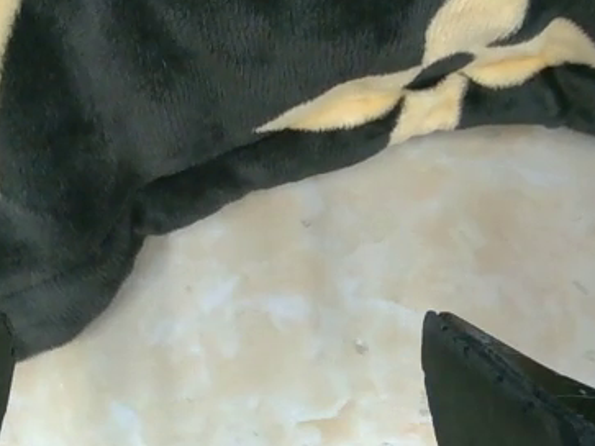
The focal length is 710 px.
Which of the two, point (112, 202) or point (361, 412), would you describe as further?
point (361, 412)

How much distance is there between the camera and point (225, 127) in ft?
0.91

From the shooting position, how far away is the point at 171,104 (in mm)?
248

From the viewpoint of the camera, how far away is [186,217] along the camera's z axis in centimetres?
30.7

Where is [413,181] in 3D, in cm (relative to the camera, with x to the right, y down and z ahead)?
(5.4, -2.0, 34.9)

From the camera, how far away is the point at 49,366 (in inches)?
12.46

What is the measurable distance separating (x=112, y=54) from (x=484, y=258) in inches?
7.89

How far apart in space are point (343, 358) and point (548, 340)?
9.3 centimetres

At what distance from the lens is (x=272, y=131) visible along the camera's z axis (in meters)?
0.29

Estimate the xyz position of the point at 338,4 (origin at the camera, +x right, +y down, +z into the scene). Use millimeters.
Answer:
(12, -69, 226)

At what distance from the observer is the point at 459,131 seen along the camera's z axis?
356 millimetres

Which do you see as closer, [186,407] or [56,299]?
[56,299]

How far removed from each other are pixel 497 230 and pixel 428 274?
0.129 ft

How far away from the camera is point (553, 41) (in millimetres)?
286

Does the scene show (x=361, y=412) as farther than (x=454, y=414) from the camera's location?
Yes

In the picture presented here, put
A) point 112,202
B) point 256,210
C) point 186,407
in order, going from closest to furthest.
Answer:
point 112,202 → point 186,407 → point 256,210

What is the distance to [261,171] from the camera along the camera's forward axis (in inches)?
12.00

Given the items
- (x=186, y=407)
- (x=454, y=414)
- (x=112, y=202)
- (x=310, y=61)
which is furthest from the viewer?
(x=186, y=407)

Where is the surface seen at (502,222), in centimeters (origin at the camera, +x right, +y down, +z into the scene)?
(9.5, 0.0, 34.7)

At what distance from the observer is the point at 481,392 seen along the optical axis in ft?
0.40

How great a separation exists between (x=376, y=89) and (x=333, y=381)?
13.1 centimetres

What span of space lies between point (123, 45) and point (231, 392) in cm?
16.7

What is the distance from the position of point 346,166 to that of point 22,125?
5.87 inches
